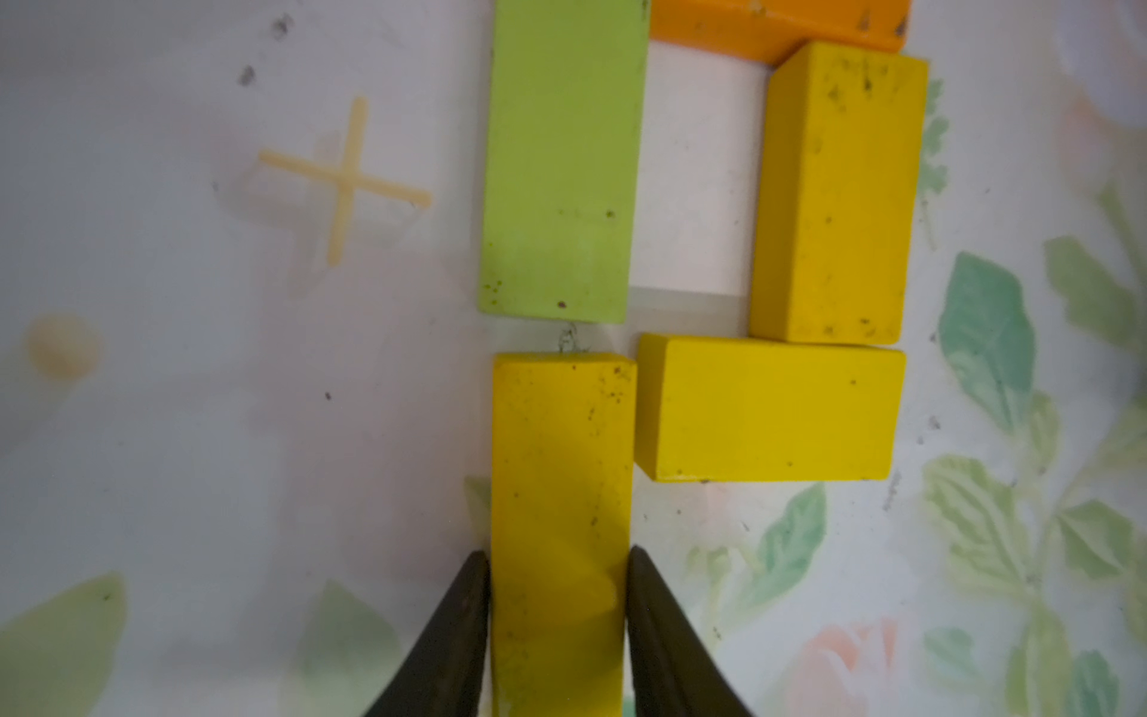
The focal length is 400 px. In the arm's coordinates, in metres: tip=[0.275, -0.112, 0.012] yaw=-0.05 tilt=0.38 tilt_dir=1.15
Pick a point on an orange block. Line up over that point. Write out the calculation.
Orange block: at (758, 31)
Where the gripper would land: (561, 575)
Gap right in the picture ≈ 0.042 m
Gap up in the picture ≈ 0.113 m
Picture right, in the arm's axes = (cos(yaw), sin(yaw)) = (cos(-0.05), sin(-0.05)) = (0.999, -0.050)
Picture up, in the arm's axes = (-sin(yaw), cos(yaw)) = (0.050, 0.999)
Move = gap right × picture right + gap up × picture up = 0.042 × (0.999, -0.050) + 0.113 × (0.050, 0.999) = (0.048, 0.111) m
New position = tip + move = (0.275, -0.112) + (0.048, 0.111) = (0.323, -0.001) m
Length of the move = √(0.048² + 0.111²) = 0.121 m
Lined up before moving (within 0.02 m)? 0.121 ≥ 0.02, so no
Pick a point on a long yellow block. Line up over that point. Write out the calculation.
Long yellow block: at (750, 409)
Where the gripper would land: (561, 575)
Gap right in the picture ≈ 0.041 m
Gap up in the picture ≈ 0.038 m
Picture right, in the arm's axes = (cos(yaw), sin(yaw)) = (cos(-0.05), sin(-0.05)) = (0.999, -0.050)
Picture up, in the arm's axes = (-sin(yaw), cos(yaw)) = (0.050, 0.999)
Move = gap right × picture right + gap up × picture up = 0.041 × (0.999, -0.050) + 0.038 × (0.050, 0.999) = (0.043, 0.036) m
New position = tip + move = (0.275, -0.112) + (0.043, 0.036) = (0.318, -0.076) m
Length of the move = √(0.043² + 0.036²) = 0.056 m
Lined up before moving (within 0.02 m)? 0.056 ≥ 0.02, so no
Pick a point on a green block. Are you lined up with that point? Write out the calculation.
Green block: at (567, 83)
Where the gripper would land: (561, 575)
Gap right in the picture ≈ 0.001 m
Gap up in the picture ≈ 0.099 m
Picture right, in the arm's axes = (cos(yaw), sin(yaw)) = (cos(-0.05), sin(-0.05)) = (0.999, -0.050)
Picture up, in the arm's axes = (-sin(yaw), cos(yaw)) = (0.050, 0.999)
Move = gap right × picture right + gap up × picture up = 0.001 × (0.999, -0.050) + 0.099 × (0.050, 0.999) = (0.006, 0.099) m
New position = tip + move = (0.275, -0.112) + (0.006, 0.099) = (0.281, -0.013) m
Length of the move = √(0.006² + 0.099²) = 0.099 m
Lined up (within 0.02 m)? 0.099 ≥ 0.02, so no
